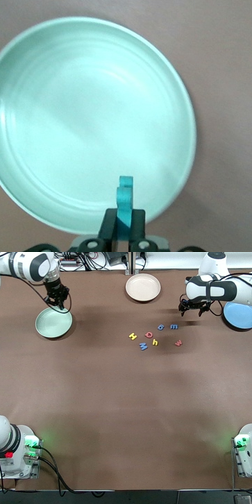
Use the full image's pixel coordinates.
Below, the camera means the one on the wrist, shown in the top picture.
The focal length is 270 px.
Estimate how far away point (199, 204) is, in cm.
27.4
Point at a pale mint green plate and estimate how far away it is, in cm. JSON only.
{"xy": [84, 121], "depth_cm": 26.1}
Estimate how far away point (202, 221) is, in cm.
27.8
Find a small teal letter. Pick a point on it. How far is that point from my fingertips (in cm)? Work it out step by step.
Where the fingertips would meet: at (124, 233), depth ~ 16.4 cm
Small teal letter: at (125, 198), depth ~ 14.6 cm
Forward = object depth - fingertip depth = 14.6 - 16.4 = -1.8 cm
Right of the fingertips ~ 0.1 cm
Down from the fingertips ~ -2.6 cm
Distance = sqrt(forward**2 + right**2 + down**2) = sqrt((-1.8)**2 + 0.1**2 + (-2.6)**2) = 3.2 cm
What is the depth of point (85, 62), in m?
0.247
